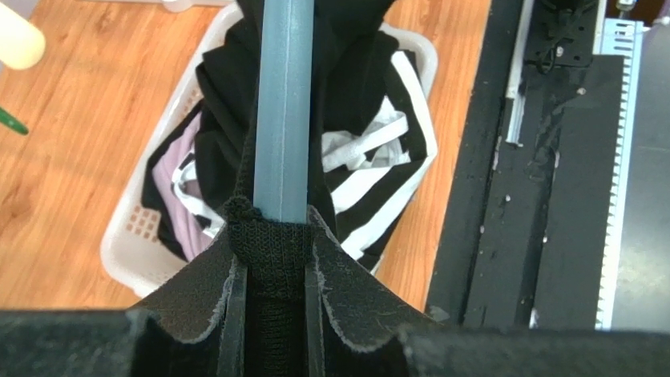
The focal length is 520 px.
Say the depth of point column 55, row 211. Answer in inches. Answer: Around 26.3 inches
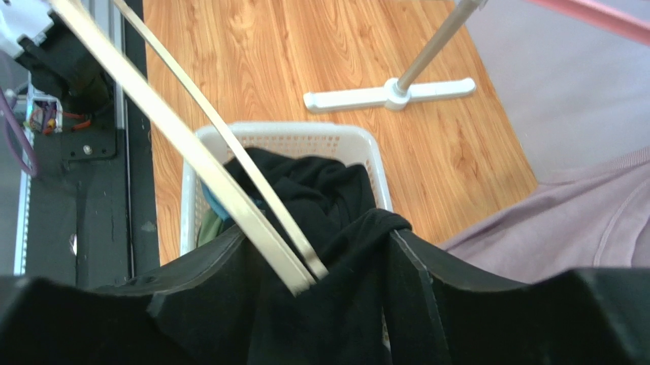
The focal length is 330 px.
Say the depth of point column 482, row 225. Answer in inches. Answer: Around 17.3 inches
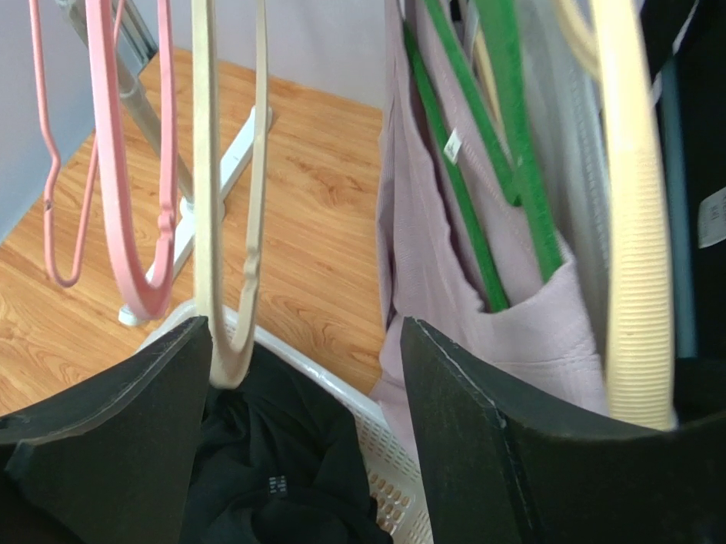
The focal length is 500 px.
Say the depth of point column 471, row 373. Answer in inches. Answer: Around 3.9 inches
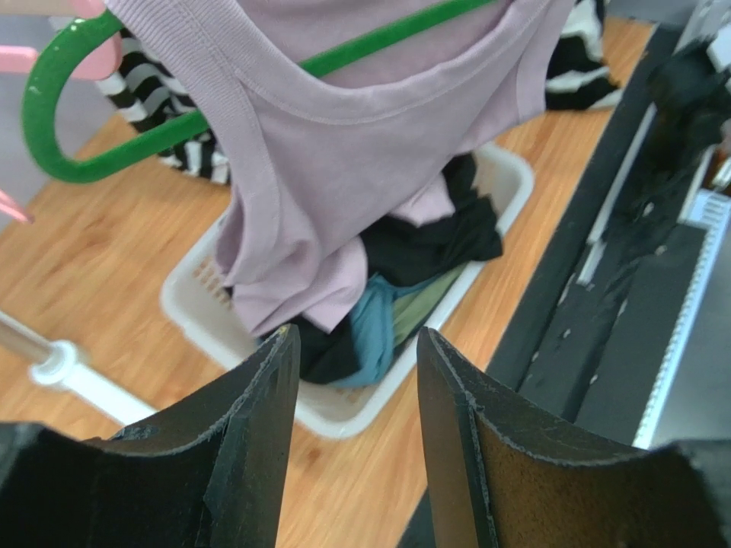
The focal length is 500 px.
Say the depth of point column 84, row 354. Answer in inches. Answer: Around 23.6 inches
